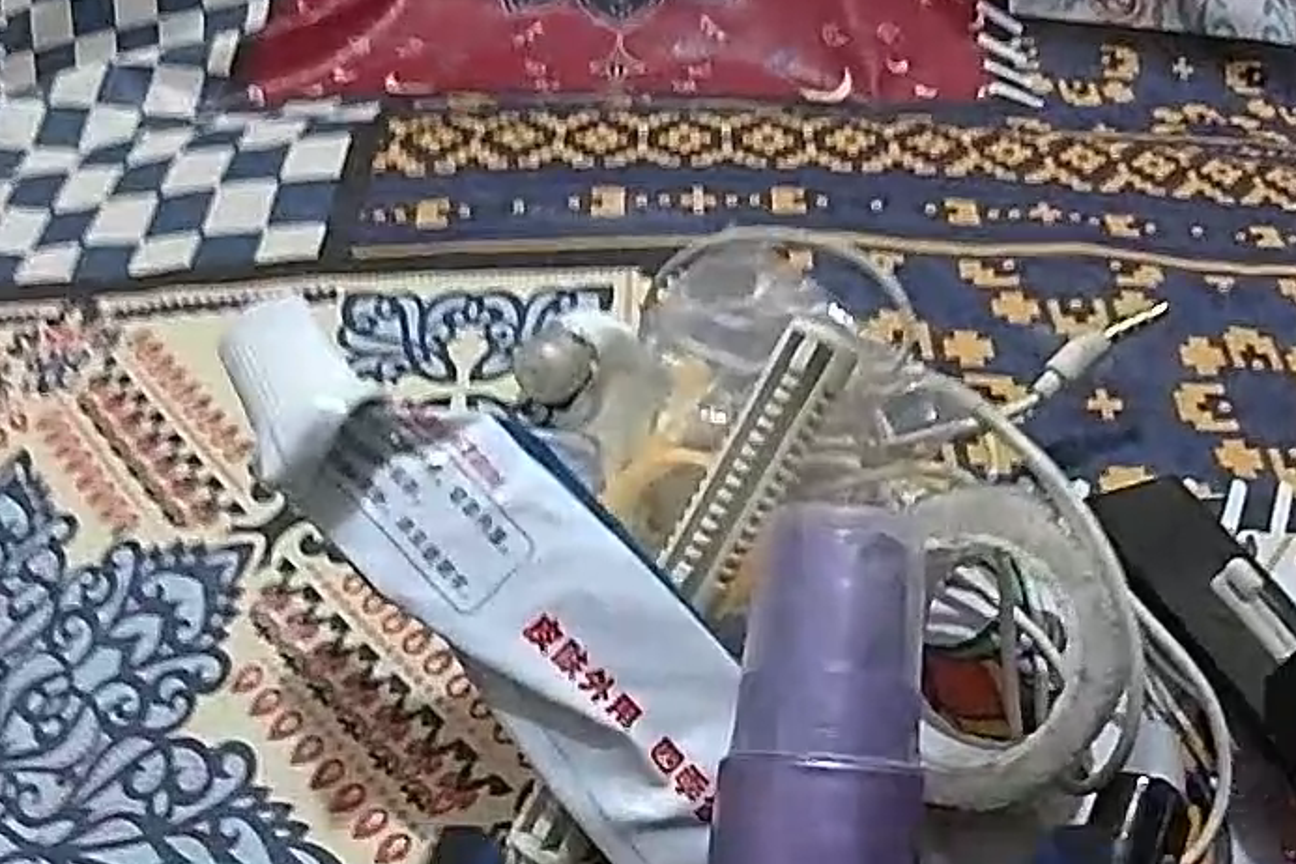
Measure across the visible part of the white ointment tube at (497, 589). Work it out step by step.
True span: about 2.3 cm
Edge pixels: (443, 638), (591, 507)
Span in pixels = sqrt((591 - 443)^2 + (638 - 507)^2) = 198 px
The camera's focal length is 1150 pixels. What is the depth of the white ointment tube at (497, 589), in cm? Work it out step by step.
Depth = focal length * true span / span in pixels = 1150 * 2.3 / 198 = 13.4 cm
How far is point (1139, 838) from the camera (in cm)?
13.9
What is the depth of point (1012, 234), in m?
0.226
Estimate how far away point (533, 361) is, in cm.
18.6
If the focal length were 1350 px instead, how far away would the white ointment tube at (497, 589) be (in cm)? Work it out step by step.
Depth = focal length * true span / span in pixels = 1350 * 2.3 / 198 = 15.7 cm
